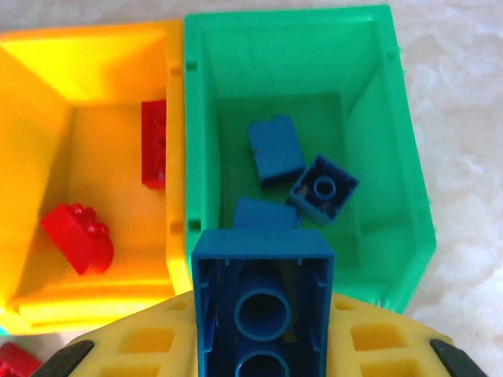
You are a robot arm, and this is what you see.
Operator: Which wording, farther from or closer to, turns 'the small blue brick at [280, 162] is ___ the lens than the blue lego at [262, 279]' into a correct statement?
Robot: farther from
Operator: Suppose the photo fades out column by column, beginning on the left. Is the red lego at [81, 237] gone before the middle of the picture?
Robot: yes
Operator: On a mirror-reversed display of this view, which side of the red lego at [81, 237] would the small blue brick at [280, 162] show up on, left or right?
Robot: left
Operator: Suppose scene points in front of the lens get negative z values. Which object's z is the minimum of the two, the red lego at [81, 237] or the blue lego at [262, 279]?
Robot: the red lego
